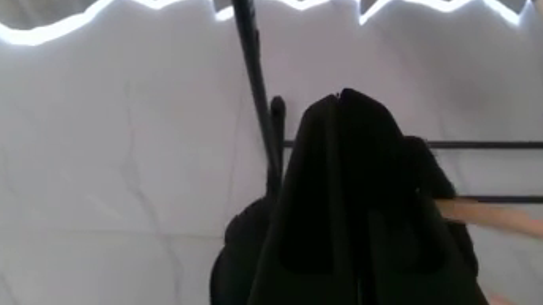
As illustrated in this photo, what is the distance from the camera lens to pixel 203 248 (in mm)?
1191

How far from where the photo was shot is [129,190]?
4.108 ft

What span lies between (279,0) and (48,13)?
643 mm

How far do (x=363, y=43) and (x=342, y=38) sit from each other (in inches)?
2.25

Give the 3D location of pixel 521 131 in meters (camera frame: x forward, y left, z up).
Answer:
(1.258, -0.631, 0.051)

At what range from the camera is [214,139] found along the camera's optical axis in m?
1.291

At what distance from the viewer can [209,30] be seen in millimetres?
1402

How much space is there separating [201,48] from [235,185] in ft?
1.307

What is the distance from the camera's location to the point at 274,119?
4.231 feet

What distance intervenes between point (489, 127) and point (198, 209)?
0.749 metres

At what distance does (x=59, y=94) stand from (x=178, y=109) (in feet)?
1.034

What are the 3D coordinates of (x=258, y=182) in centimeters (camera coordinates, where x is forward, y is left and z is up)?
(124.2, 2.8, -7.1)

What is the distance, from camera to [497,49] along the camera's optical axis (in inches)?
52.75

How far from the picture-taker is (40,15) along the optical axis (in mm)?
1432

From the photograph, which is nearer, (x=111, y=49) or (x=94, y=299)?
(x=94, y=299)

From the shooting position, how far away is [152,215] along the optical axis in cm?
122.6

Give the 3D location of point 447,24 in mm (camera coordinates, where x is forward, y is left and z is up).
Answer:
(1374, -485, 353)

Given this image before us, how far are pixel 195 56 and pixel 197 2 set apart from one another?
6.84 inches

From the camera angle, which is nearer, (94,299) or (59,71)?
(94,299)

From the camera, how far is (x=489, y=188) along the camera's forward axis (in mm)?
1210
